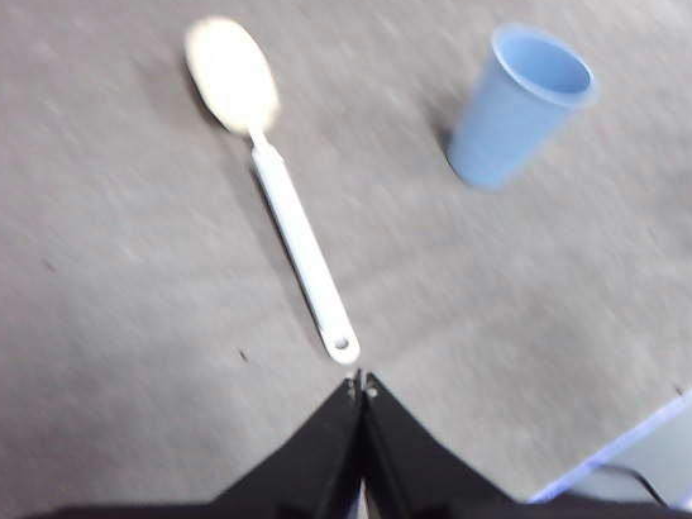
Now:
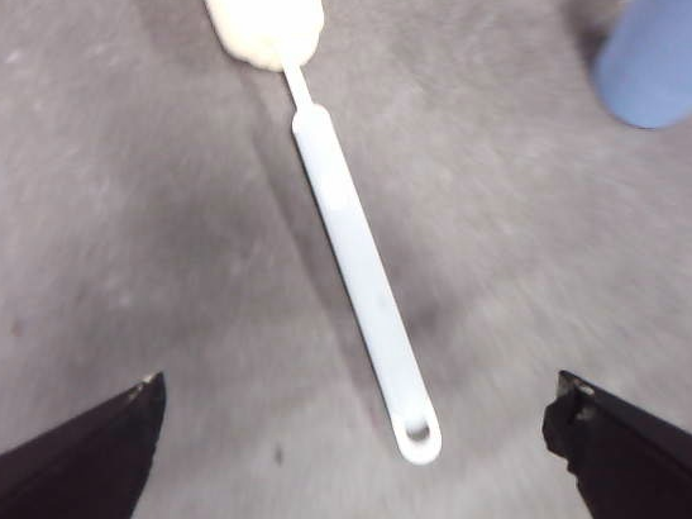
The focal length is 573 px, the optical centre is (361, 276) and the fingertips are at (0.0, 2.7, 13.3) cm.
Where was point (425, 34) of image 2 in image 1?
[338, 122]
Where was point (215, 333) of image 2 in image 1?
[195, 279]
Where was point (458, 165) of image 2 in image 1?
[363, 197]
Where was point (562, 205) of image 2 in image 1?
[432, 225]
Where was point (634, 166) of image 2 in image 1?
[477, 207]
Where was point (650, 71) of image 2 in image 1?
[481, 147]
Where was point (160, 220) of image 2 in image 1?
[157, 212]
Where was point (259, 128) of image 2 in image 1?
[228, 164]
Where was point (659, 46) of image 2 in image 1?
[485, 131]
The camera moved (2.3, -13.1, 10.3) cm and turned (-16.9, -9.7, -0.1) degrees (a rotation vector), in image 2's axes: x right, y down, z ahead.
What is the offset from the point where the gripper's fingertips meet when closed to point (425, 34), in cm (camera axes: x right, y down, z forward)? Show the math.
In image 1: (338, 122)
Lens distortion: small
Corrected for the turn = (338, 122) rotated by (16.9, 9.7, 0.1) degrees = (440, -84)
Disparity in y = -84 - 34 = -118 px
Pixels from centre = -84 - 276 = -360 px
Depth = (focal length × move down - pixels from centre × move ahead) / disparity = (573 × (-13.1) - (-360) × 10.3) / (-118) = (-7506.3 - (-3708)) / (-118) = -3798.3 / (-118) = 32.2 cm
Right of the camera = (x - centre x) × depth / focal length = (425 - 361) × 32.2 / 573 = 3.6 cm
Down from the camera = (y - centre y) × depth / focal length = (34 - 276) × 32.2 / 573 = -13.6 cm
From the fingertips = (right, down, depth) - fingertips = (3.6, -13.6, 32.2) - (0.0, 2.7, 13.3) = (3.6, -16.3, 18.9) cm
Between the fingers? no
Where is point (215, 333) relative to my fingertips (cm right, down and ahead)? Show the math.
In image 1: (195, 279)
Lens distortion: small
Corrected for the turn = (195, 279) rotated by (16.9, 9.7, 0.1) degrees = (292, 107)
Disparity in y = 107 - 333 = -226 px
Pixels from centre = 107 - 276 = -169 px
Depth = (focal length × move down - pixels from centre × move ahead) / disparity = (573 × (-13.1) - (-169) × 10.3) / (-226) = (-7506.3 - (-1740.7)) / (-226) = -5765.6 / (-226) = 25.5 cm
Right of the camera = (x - centre x) × depth / focal length = (215 - 361) × 25.5 / 573 = -6.5 cm
Down from the camera = (y - centre y) × depth / focal length = (333 - 276) × 25.5 / 573 = 2.5 cm
From the fingertips = (right, down, depth) - fingertips = (-6.5, 2.5, 25.5) - (0.0, 2.7, 13.3) = (-6.5, -0.2, 12.2) cm
Between the fingers? no
